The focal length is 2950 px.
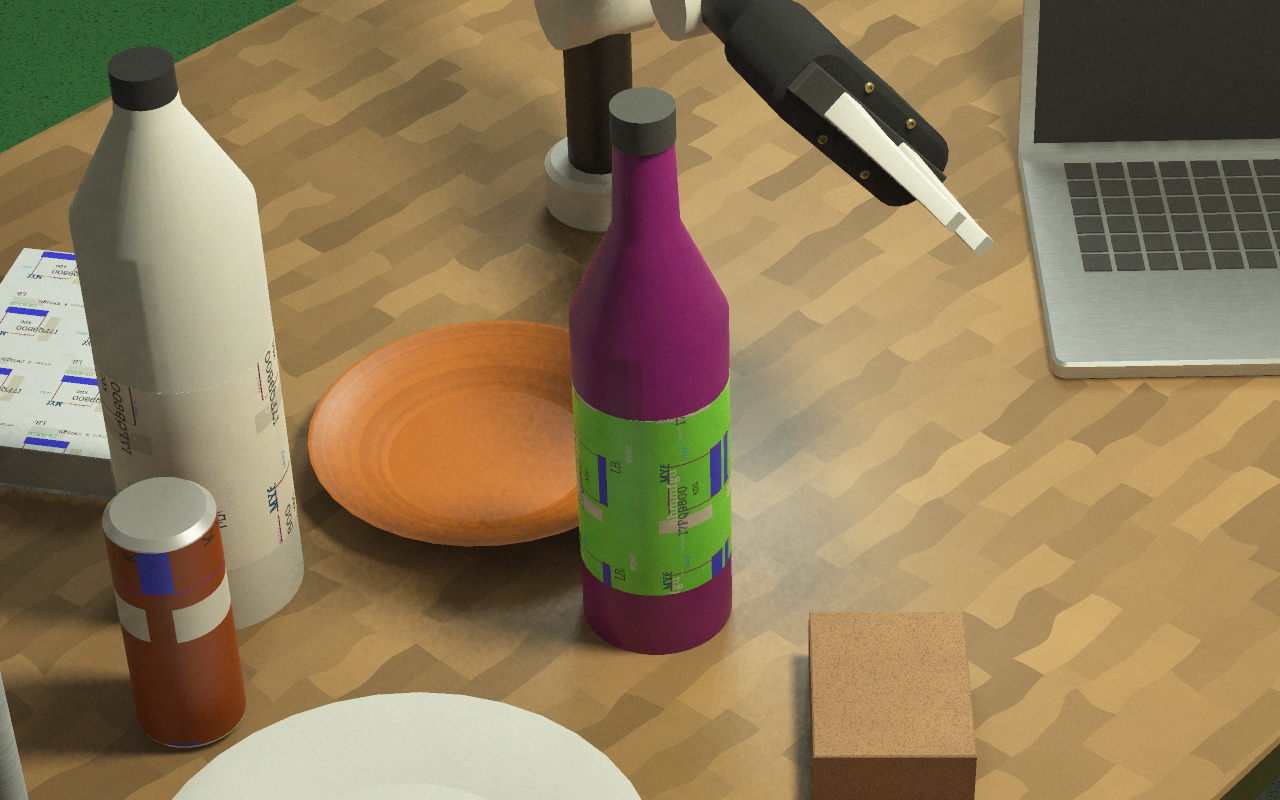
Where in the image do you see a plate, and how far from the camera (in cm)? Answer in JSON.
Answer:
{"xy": [455, 435], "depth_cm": 161.2}

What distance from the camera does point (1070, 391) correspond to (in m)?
1.635

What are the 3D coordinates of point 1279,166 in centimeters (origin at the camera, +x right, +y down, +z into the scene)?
(38.6, -14.1, 178.0)

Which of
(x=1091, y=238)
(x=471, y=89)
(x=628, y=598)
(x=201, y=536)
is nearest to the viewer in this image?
(x=201, y=536)

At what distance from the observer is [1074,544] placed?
153.4 centimetres

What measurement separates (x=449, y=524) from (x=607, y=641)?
0.118m

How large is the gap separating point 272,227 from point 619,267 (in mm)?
478

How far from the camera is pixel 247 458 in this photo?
1.442 m

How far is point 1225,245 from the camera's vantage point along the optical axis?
67.60 inches

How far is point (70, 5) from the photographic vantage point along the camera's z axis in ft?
11.319

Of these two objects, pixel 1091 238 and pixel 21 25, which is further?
pixel 21 25

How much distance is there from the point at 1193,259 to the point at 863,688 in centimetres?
42.7

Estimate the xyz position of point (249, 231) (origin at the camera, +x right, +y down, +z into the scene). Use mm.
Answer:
(-183, -79, 1381)

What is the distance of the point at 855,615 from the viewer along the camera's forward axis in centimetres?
145.0

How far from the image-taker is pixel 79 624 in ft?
4.942

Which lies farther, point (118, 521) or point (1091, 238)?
point (1091, 238)

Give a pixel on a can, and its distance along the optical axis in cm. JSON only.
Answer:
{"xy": [175, 611], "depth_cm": 137.4}

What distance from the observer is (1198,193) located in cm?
176.0

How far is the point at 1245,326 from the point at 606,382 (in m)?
0.454
